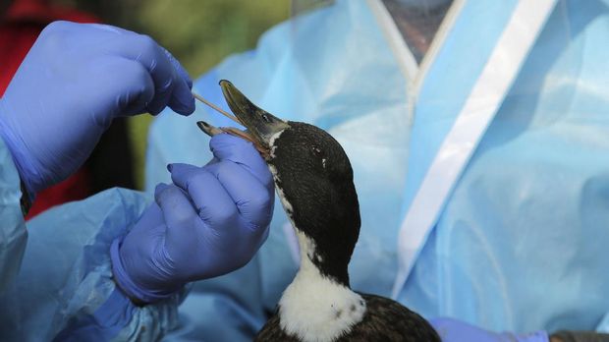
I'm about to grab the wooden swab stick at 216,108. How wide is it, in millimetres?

I'd say 2mm.

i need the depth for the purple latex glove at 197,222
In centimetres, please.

Approximately 74.7cm.

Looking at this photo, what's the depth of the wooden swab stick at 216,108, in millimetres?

About 779mm.

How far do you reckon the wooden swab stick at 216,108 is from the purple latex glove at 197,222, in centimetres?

Close to 7.8cm.

